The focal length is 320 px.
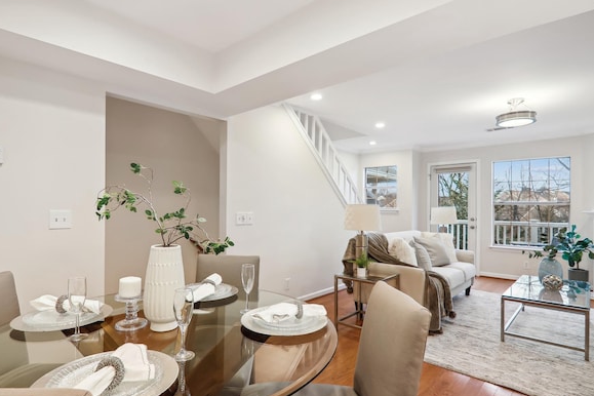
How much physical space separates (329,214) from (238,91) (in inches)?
90.4

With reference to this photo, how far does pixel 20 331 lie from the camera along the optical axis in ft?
4.04

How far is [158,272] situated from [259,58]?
1613 mm

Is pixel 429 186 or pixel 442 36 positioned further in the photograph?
pixel 429 186

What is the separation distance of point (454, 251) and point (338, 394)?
12.6ft

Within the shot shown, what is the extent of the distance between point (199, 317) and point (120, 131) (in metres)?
2.51

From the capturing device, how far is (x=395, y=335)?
1089mm

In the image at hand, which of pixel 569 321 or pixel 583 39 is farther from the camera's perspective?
pixel 569 321

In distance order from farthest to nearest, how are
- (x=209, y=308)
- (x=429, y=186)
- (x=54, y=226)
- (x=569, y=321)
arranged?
(x=429, y=186), (x=569, y=321), (x=54, y=226), (x=209, y=308)

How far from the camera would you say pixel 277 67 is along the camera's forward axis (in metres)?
2.12

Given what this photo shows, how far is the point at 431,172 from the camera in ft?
20.9

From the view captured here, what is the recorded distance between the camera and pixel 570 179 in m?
5.08

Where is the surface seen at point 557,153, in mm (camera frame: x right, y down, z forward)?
(4092, -699, 5189)

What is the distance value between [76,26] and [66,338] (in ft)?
5.60

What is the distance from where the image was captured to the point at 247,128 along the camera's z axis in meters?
3.35

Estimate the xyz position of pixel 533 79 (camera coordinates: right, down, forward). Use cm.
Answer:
(220, -110, 307)

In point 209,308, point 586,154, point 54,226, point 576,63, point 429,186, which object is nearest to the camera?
point 209,308

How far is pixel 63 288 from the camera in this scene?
213 centimetres

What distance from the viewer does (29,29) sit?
169cm

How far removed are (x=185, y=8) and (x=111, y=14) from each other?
1.55 ft

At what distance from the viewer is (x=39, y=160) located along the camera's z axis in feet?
6.63

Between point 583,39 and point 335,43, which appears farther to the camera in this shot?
point 583,39

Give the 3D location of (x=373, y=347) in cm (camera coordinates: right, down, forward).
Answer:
(29, 56, 121)
